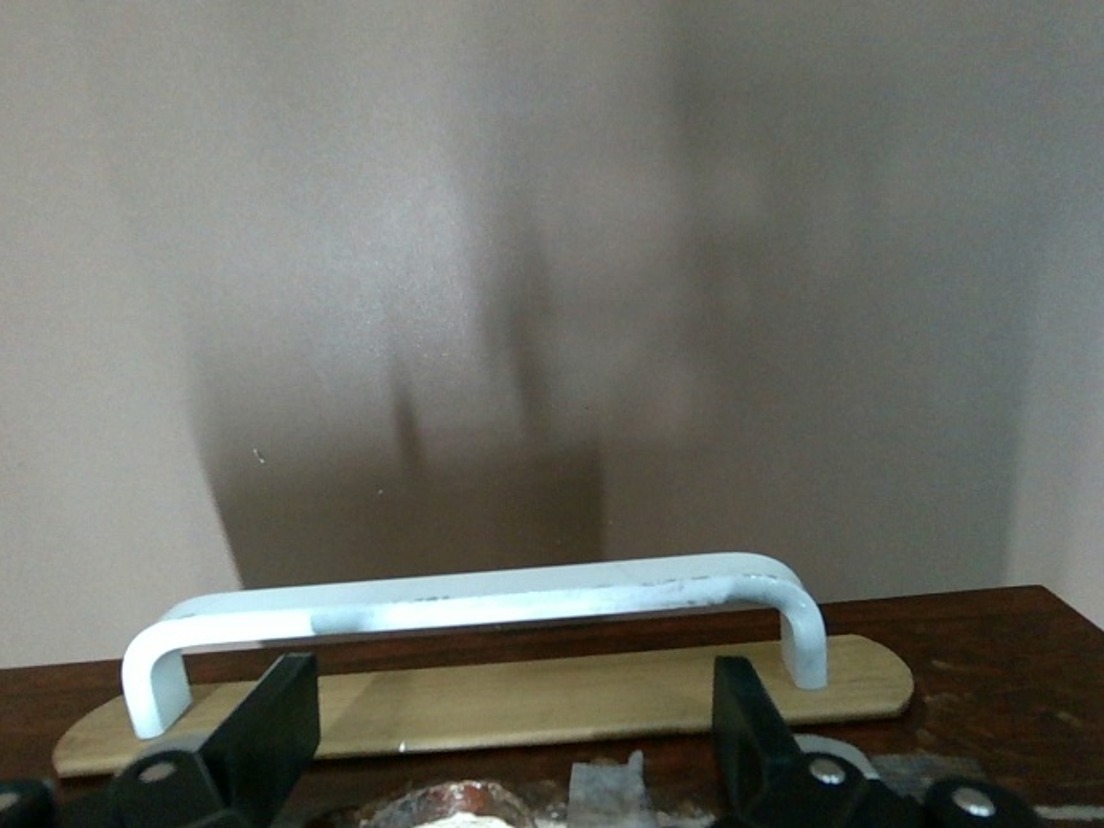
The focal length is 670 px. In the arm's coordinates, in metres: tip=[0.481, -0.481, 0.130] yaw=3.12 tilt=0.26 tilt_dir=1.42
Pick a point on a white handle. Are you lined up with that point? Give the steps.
White handle: at (468, 608)
Going straight down, the gripper lands at: (515, 674)
Offset right in the image ~ -0.009 m
Offset up in the image ~ 0.024 m
Image right, in the arm's axes = (cos(yaw), sin(yaw)) = (cos(3.12), sin(3.12)) = (-1.000, 0.022)
Image up, in the arm's axes = (-sin(yaw), cos(yaw)) = (-0.022, -1.000)
Move = offset right * image right + offset up * image up = -0.009 * (-1.000, 0.022) + 0.024 * (-0.022, -1.000) = (0.008, -0.024) m
Goal = tip + move = (0.481, -0.481) + (0.008, -0.024) = (0.489, -0.505) m
Distance to move = sqrt(0.008**2 + (-0.024)**2) = 0.025 m
Lined up (within 0.02 m)? 0.025 >= 0.02, so no
